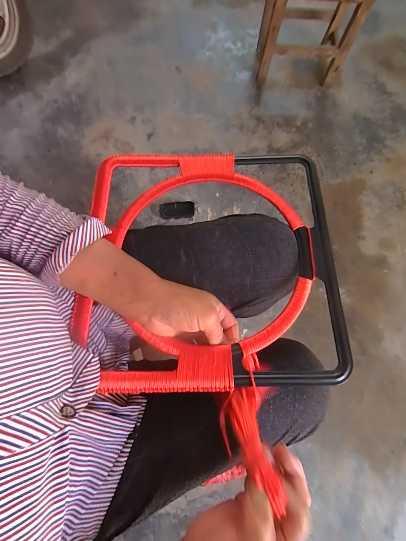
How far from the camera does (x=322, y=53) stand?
33.01 inches

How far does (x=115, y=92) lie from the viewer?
896 millimetres

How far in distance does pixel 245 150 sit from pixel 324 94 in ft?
1.279

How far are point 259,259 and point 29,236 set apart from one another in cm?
26.5

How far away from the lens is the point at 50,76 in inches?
39.06

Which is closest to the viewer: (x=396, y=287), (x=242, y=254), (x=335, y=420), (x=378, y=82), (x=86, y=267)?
(x=86, y=267)

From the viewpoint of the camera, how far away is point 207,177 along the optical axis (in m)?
0.381

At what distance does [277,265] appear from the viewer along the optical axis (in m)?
0.327

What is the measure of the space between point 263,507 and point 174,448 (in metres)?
0.118

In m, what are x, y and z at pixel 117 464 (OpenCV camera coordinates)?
(-0.093, 0.212, 0.276)

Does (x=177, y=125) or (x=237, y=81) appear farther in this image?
(x=237, y=81)

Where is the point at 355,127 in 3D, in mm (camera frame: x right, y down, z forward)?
(544, -511, 904)

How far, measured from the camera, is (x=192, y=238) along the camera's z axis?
330 millimetres

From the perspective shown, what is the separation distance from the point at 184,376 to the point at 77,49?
1.265 m

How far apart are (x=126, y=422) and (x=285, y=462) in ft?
0.574

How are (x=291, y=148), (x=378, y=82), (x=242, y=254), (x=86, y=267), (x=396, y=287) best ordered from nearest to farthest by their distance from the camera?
1. (x=86, y=267)
2. (x=242, y=254)
3. (x=396, y=287)
4. (x=291, y=148)
5. (x=378, y=82)

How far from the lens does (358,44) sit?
3.292ft

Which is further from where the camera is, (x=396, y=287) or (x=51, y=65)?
(x=51, y=65)

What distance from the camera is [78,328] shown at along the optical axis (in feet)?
0.987

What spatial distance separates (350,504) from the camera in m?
0.591

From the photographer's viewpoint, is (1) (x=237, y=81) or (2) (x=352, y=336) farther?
(1) (x=237, y=81)

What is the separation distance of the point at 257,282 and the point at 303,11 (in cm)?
108.4

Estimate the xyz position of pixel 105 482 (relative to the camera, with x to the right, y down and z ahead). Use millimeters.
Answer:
(-103, 225, 268)
